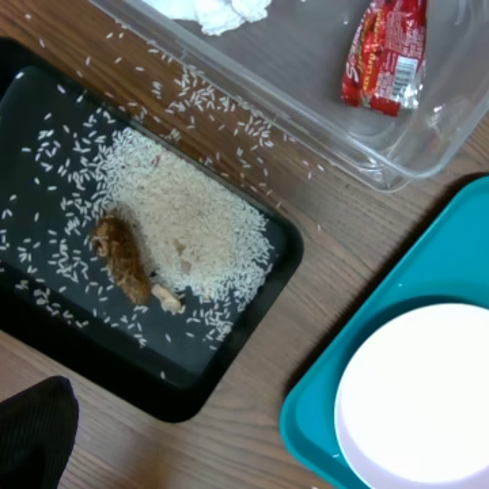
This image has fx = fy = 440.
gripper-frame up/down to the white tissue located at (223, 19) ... up 3.1 inches
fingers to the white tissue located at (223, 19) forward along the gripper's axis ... 11.5 inches
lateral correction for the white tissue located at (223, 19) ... left
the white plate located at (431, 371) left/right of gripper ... right
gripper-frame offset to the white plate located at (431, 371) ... right 4.9 inches, then down 7.8 inches, then forward 9.0 inches
